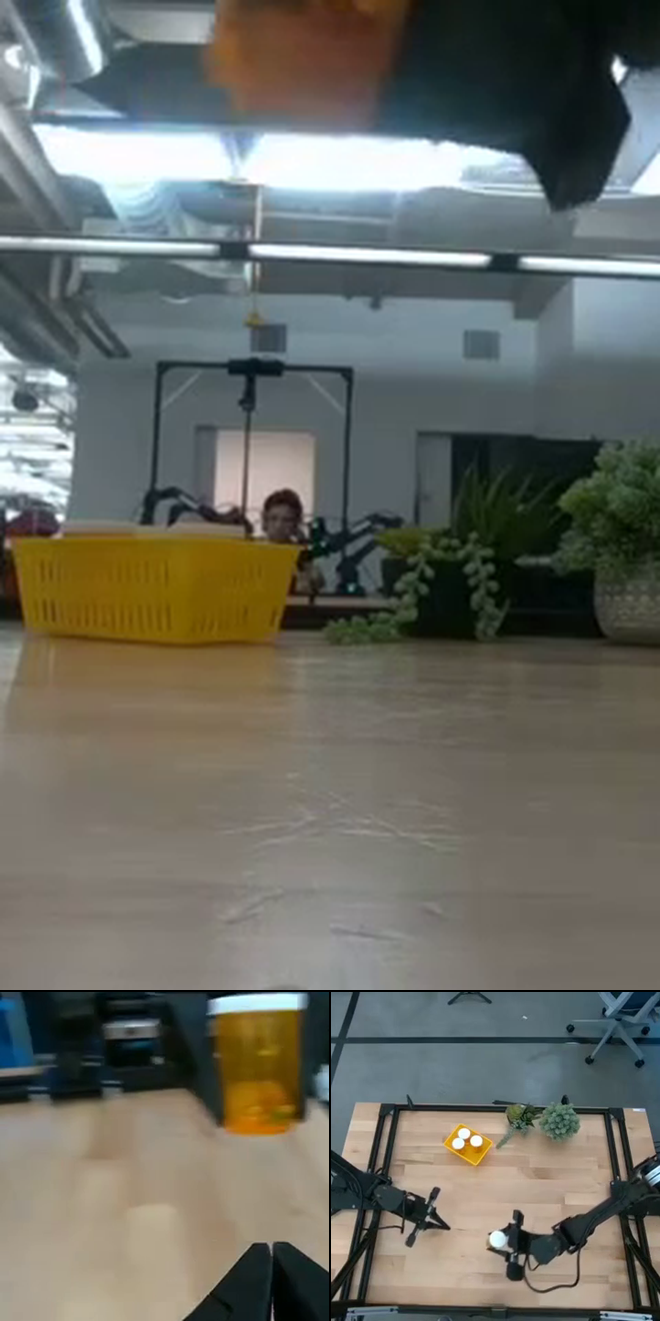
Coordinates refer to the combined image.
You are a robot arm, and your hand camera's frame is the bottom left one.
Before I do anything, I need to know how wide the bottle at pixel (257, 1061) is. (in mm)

Around 42 millimetres.

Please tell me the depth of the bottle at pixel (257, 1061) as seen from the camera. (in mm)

Around 202 millimetres.

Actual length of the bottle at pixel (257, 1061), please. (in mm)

Around 67 millimetres.

